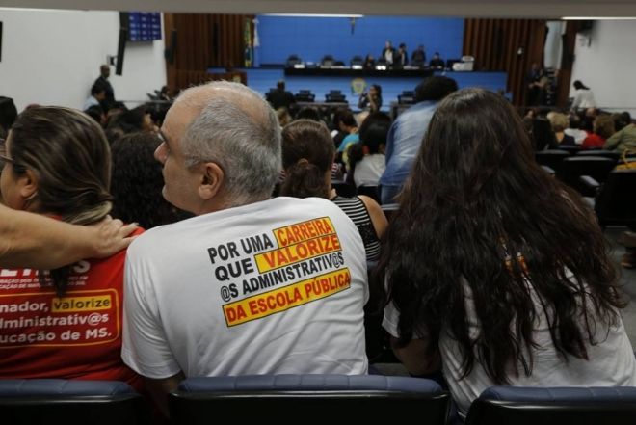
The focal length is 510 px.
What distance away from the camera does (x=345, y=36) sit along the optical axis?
14555mm

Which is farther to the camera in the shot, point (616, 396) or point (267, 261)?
point (267, 261)

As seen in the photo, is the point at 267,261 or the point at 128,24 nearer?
the point at 267,261

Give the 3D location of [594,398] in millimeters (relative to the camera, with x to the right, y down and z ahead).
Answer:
(475, 320, 881)

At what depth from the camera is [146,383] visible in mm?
1131

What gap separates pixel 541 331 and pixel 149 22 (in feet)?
35.1

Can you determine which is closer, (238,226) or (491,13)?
(238,226)

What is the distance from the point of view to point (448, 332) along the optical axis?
46.6 inches

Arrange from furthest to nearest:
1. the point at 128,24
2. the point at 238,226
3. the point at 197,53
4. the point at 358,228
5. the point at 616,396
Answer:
1. the point at 197,53
2. the point at 128,24
3. the point at 358,228
4. the point at 238,226
5. the point at 616,396

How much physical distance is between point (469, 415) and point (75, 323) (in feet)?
2.78

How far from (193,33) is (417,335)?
13.7 m

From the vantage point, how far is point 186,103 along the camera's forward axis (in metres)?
1.14

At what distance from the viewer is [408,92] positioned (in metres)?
12.1

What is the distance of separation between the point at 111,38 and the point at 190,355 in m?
8.93

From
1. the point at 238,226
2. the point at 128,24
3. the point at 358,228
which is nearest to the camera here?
the point at 238,226

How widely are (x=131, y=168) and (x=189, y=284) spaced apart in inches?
39.4

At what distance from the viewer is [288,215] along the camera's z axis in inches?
44.6

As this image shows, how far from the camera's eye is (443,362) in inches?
48.6

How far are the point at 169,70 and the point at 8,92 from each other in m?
6.52

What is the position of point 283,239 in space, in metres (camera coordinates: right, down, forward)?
(-0.07, 0.06, 1.10)

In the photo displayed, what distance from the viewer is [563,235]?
1140 millimetres

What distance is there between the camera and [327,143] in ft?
7.29

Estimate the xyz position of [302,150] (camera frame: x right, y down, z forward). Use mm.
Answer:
(-68, -263, 2186)
